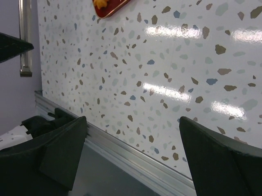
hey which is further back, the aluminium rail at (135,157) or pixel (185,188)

the aluminium rail at (135,157)

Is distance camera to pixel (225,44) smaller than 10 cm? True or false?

false

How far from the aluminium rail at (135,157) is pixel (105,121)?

approximately 13.9 cm

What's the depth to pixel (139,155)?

approximately 43.4 cm

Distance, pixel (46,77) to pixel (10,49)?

approximately 35.3 cm

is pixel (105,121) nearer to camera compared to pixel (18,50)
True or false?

false

